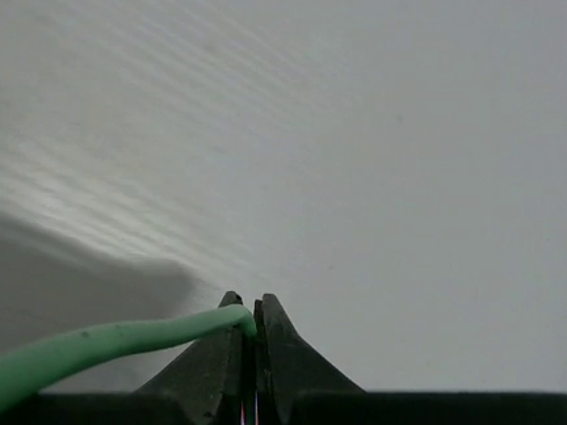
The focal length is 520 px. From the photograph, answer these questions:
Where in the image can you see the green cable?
(25, 375)

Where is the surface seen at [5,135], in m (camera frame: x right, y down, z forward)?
(-0.073, -0.020, 0.132)

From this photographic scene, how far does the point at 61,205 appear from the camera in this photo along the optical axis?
14.1cm

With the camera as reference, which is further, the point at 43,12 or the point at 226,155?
the point at 226,155

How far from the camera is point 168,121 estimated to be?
0.159 m

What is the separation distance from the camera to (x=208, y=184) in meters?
0.168

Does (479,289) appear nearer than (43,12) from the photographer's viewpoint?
No

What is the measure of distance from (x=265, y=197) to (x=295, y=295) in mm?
39

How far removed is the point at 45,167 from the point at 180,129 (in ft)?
0.140

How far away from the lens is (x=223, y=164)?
172 millimetres

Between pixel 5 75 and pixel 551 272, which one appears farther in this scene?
pixel 551 272

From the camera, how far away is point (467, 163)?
250 mm

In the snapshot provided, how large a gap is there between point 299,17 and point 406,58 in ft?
0.187

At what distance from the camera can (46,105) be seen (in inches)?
5.42

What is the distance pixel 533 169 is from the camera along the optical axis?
284 millimetres

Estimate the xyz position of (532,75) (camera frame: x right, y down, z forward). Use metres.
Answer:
(0.130, -0.072, 0.278)

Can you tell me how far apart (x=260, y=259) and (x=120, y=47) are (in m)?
0.083

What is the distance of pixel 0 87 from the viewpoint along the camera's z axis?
13.1 centimetres
